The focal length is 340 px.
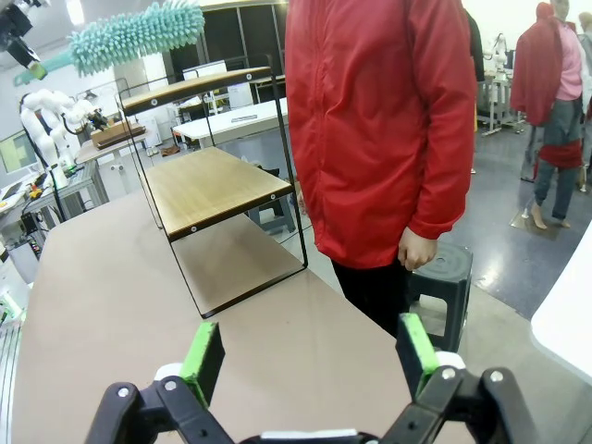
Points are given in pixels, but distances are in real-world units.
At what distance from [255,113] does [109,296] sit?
178.4cm

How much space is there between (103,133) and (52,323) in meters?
2.143

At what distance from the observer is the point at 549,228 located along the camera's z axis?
177.4 cm

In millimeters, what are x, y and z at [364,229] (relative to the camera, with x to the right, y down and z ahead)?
(136, -1, 651)

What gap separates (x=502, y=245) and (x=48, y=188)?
10.375 ft

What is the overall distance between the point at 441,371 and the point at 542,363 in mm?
1434

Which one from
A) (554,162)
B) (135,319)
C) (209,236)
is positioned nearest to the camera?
(135,319)

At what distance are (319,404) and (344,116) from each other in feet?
1.537

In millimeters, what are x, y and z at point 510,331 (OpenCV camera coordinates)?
(951, 450, 1222)

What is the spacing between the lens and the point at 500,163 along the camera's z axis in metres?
2.779

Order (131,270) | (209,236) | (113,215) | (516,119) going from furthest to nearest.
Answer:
(516,119) → (113,215) → (209,236) → (131,270)

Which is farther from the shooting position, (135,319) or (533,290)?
(533,290)

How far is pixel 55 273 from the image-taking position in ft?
2.321

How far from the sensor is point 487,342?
3.968 feet

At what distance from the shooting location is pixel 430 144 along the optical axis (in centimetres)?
51.4

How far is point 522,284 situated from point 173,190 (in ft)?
5.522

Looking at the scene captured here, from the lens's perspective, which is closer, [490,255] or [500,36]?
[490,255]

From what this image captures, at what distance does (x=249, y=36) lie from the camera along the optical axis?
694.2 cm

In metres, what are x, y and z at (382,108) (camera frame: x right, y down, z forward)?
(0.147, -0.208, 0.530)

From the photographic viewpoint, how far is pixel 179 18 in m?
0.560

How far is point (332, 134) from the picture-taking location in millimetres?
602

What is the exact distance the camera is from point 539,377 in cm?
97.7

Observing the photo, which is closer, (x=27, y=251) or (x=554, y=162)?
(x=554, y=162)
